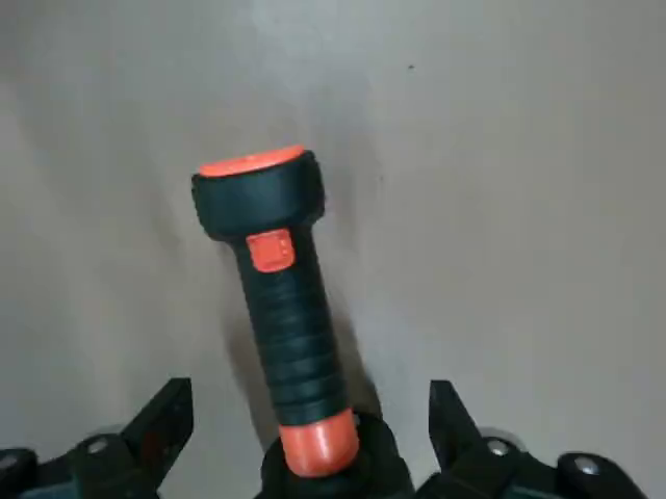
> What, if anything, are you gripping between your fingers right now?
I'm not gripping anything between my fingers.
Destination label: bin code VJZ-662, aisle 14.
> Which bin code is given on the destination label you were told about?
The bin code is VJZ-662.
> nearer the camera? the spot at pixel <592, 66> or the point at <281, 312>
the point at <281, 312>
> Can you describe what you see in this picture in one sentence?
A dark flashlight with an orange rim, button and end cap is in front of a plain greyish surface, with black gripper parts along the bottom edge.
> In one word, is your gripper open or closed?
Open
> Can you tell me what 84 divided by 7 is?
84 divided by 7 is 12.
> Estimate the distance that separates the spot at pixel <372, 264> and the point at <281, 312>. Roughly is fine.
~8 cm
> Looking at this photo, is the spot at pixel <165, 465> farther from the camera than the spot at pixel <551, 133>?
no
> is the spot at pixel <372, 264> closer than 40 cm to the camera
yes
